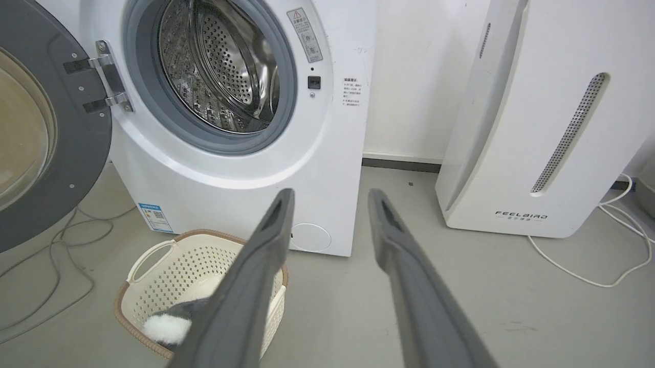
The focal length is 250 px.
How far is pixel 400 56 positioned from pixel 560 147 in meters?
0.527

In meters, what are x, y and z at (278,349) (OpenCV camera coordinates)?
(-0.101, 0.361, 0.526)

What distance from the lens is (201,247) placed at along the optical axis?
1.995ft

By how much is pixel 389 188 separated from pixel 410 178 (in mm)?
127

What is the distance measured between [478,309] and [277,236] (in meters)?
0.700

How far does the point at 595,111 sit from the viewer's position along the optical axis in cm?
50.2

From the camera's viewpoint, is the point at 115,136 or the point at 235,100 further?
the point at 235,100

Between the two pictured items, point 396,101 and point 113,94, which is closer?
point 113,94

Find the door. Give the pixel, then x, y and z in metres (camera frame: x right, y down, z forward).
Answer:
(46, 148), at (-0.494, -0.056, 0.422)

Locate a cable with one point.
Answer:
(578, 277)

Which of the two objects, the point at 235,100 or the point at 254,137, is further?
the point at 235,100

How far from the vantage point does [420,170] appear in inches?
42.62

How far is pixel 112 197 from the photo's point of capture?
3.093 feet

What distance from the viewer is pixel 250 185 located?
589 mm

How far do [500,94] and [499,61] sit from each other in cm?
7.2

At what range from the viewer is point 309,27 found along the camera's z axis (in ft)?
1.286

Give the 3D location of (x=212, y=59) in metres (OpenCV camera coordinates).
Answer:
(-0.328, -0.352, 0.722)

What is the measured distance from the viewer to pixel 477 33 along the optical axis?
762 mm

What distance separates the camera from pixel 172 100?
56.7 cm
